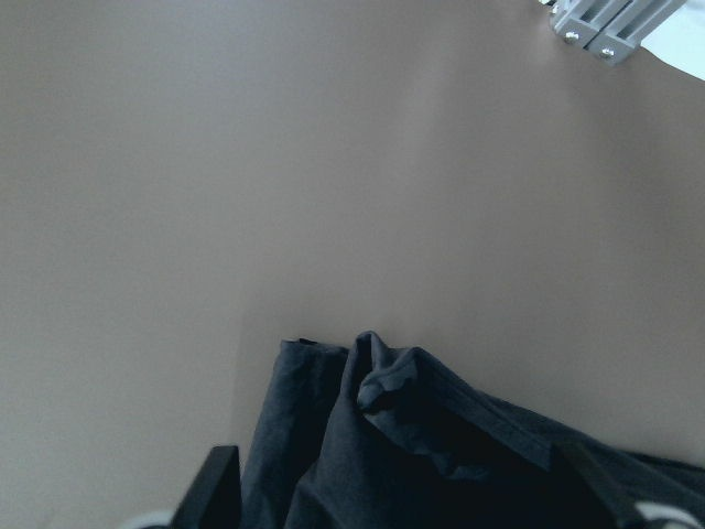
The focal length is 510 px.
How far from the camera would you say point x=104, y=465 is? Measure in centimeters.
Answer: roughly 25.3 centimeters
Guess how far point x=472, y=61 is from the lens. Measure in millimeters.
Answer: roughly 412 millimeters
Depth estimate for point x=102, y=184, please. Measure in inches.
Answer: roughly 12.2 inches
